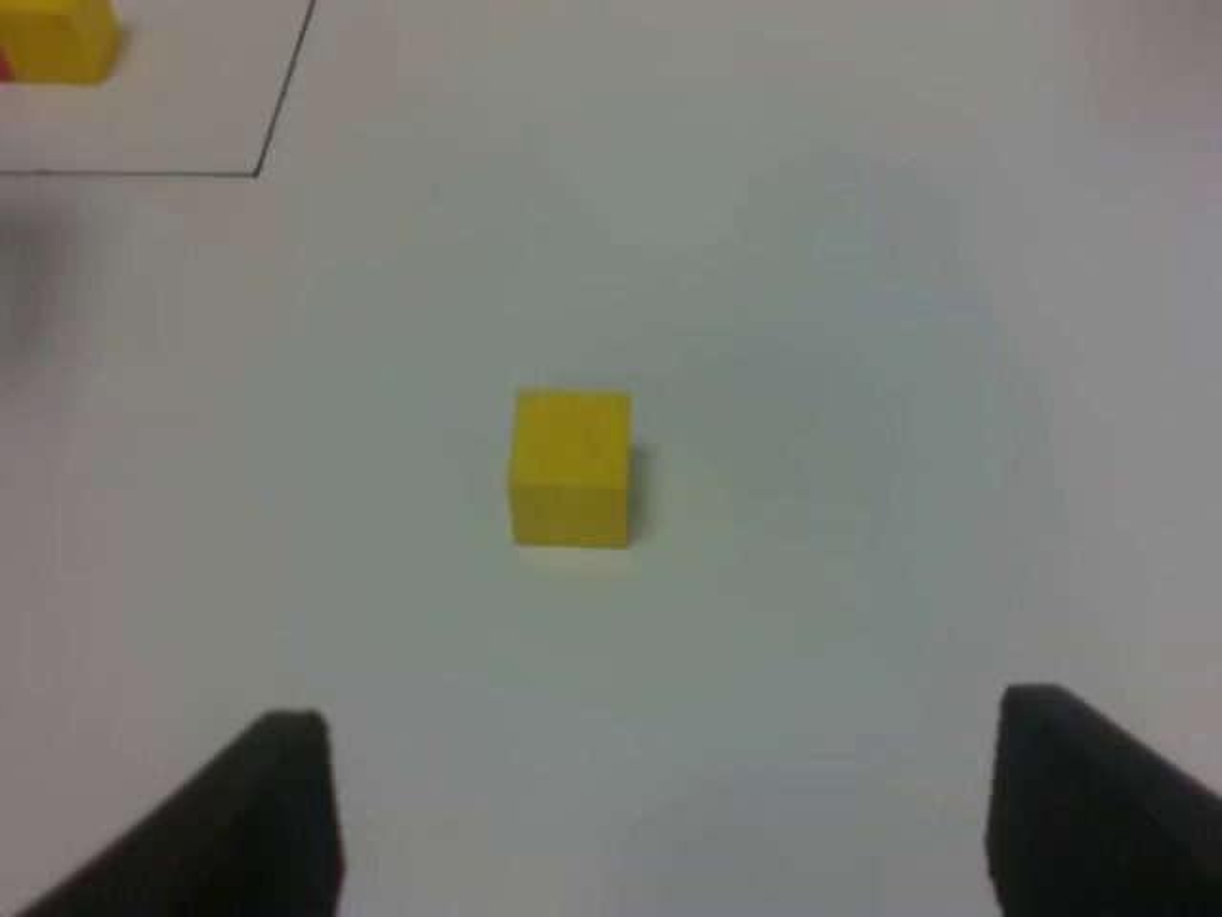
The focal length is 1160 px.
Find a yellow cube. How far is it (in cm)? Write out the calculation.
Position in the image: (569, 434)
Edge pixels: (568, 392), (568, 545)
Size in pixels = 545 - 392 = 153 px
Real size: about 5.3 cm
Depth = focal length * real size / size in pixels = 1160 * 5.3 / 153 = 40.2 cm
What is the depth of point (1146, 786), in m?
0.09
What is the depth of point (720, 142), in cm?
54.5
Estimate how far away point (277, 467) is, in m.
0.42
